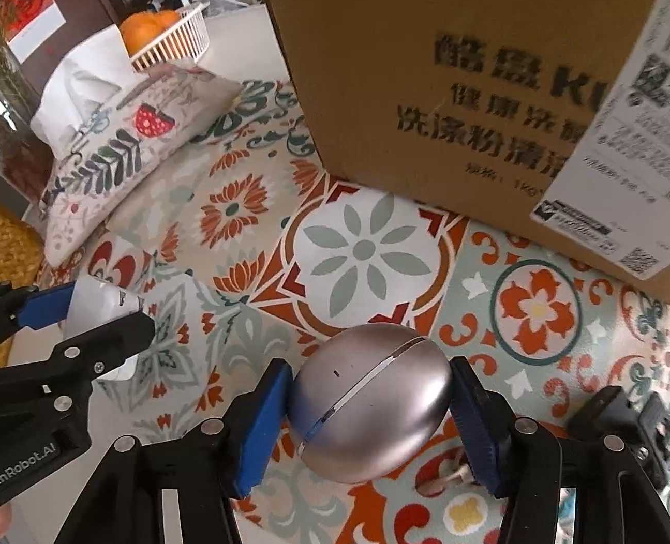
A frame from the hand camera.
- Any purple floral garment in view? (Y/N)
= N
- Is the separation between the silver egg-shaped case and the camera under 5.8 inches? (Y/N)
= Y
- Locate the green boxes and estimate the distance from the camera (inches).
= green boxes not visible
